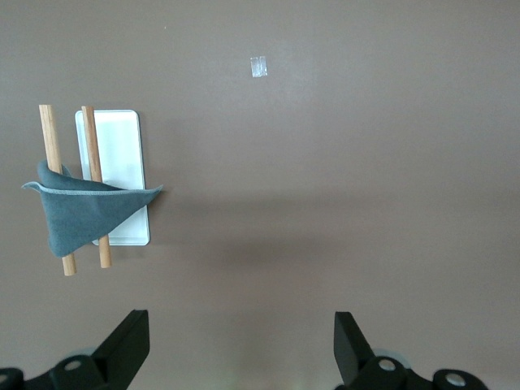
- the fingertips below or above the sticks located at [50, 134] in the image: below
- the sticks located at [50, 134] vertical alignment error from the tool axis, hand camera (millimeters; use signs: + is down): -125
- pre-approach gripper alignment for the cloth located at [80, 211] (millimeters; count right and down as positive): [-245, -20]
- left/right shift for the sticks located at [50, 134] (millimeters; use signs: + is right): -271
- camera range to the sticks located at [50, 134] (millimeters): 415
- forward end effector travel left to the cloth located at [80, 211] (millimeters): 276
